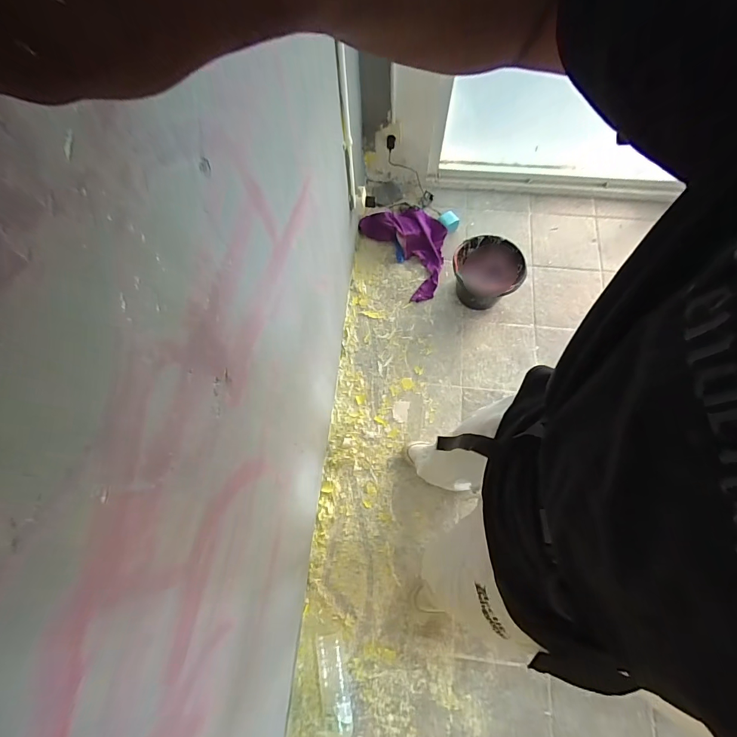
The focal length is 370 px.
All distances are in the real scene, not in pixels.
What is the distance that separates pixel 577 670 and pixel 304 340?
0.724m

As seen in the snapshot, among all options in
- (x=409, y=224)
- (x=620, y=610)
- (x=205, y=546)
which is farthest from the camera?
(x=409, y=224)

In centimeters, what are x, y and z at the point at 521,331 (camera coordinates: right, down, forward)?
(65.1, -15.9, 158.7)

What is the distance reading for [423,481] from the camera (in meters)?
1.372

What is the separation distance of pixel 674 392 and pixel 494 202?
1.891 metres

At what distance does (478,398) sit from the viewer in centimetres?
148.7

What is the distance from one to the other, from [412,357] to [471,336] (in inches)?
10.83

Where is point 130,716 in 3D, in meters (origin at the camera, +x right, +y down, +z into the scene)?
(-0.240, 0.351, 0.377)

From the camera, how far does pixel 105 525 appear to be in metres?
0.317

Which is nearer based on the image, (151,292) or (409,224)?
(151,292)

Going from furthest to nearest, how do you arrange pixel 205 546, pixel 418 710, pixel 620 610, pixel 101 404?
pixel 418 710
pixel 205 546
pixel 101 404
pixel 620 610

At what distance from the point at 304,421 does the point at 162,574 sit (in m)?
0.649

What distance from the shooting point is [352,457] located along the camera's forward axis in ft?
4.638

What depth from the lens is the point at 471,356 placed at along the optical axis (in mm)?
1546

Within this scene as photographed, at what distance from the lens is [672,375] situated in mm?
213

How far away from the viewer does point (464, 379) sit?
1.507 meters

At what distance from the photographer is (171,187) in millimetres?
362

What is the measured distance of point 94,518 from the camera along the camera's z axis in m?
0.304

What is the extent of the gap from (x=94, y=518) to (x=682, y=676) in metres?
0.411

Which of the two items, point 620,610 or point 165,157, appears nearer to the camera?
point 620,610

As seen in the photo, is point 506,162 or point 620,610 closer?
point 620,610

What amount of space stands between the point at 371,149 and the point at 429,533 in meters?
1.610

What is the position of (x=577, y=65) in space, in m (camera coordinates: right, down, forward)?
(0.142, -0.207, 0.255)
